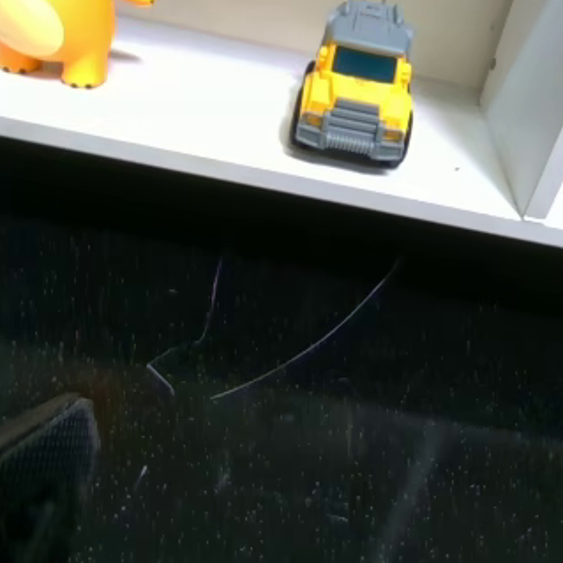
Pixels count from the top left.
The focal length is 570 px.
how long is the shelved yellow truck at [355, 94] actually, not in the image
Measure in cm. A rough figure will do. 8cm.
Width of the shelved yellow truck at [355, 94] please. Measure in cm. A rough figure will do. 5cm.
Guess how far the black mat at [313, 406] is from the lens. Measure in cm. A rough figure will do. 30cm.
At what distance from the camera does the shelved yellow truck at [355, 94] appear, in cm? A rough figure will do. 28cm.
